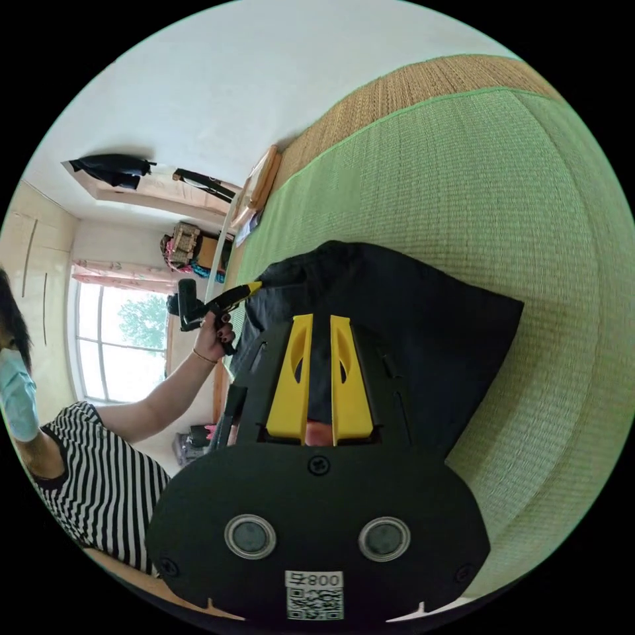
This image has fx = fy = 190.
The point at (x=442, y=403) vs the point at (x=256, y=165): is the first one nearer the camera? Yes or no?
yes

Estimate the distance between the camera and the point at (x=454, y=255).
7.2 inches

Judging by depth only, is the point at (x=215, y=184) nearer to the viewer than the point at (x=170, y=358)? Yes or no?
yes

